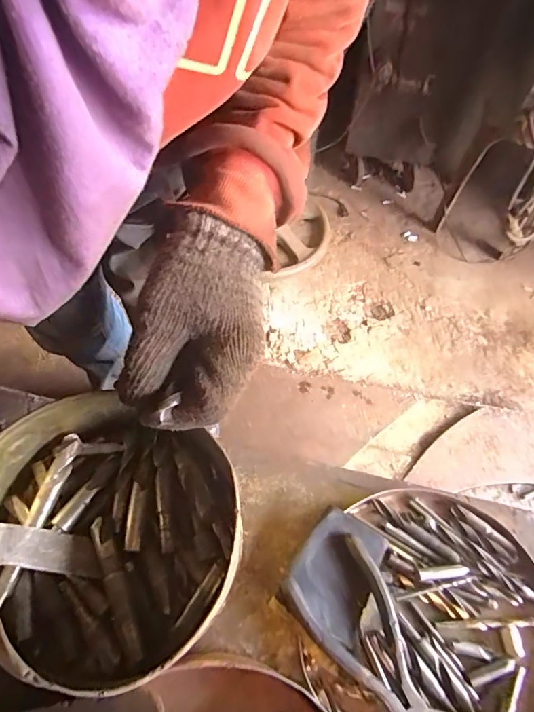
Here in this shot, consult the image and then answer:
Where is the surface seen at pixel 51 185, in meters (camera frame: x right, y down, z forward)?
(-0.094, -0.073, 0.203)

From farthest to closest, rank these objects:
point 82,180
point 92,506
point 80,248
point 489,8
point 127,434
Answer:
point 489,8, point 127,434, point 92,506, point 80,248, point 82,180

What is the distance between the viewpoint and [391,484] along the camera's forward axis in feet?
1.28

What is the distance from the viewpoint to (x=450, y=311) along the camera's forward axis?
4.591ft

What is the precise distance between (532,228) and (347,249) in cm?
56.3

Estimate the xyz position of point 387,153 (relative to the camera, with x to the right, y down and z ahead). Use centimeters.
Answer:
(39.6, -65.6, 151.1)

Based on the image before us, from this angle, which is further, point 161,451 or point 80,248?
point 161,451

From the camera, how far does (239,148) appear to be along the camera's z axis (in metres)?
0.29

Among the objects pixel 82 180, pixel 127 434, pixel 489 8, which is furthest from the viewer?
pixel 489 8

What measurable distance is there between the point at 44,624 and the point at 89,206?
278 mm

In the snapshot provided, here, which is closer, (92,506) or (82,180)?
(82,180)

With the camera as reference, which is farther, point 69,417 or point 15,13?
point 69,417

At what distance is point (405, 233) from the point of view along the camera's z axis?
1564mm

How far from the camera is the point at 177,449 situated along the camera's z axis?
0.37 metres

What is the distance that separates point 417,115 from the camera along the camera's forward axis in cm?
139.3

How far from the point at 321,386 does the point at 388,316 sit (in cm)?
35.1

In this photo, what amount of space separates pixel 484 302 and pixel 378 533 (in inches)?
49.65

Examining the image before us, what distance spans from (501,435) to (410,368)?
29.9 centimetres

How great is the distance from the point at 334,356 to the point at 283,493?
0.96m

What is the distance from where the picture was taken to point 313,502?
380 mm

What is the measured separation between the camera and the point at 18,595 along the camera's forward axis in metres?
0.30

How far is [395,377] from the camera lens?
1.27 metres

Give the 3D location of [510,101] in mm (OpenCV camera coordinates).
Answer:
(661, -684, 1261)
